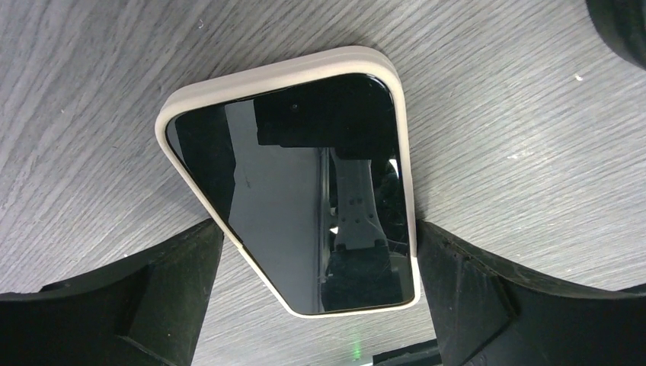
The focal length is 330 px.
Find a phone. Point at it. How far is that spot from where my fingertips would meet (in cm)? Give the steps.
Where the fingertips would meet: pixel (315, 224), depth ~ 14.9 cm
Phone: pixel (283, 133), depth ~ 10.1 cm
Forward = object depth - fingertip depth = 10.1 - 14.9 = -4.8 cm
Right of the fingertips ~ -0.9 cm
Down from the fingertips ~ -3.4 cm
Distance = sqrt(forward**2 + right**2 + down**2) = sqrt((-4.8)**2 + (-0.9)**2 + (-3.4)**2) = 6.0 cm
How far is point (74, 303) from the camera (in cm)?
6.0
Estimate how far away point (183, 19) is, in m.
0.086
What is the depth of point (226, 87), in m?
0.092
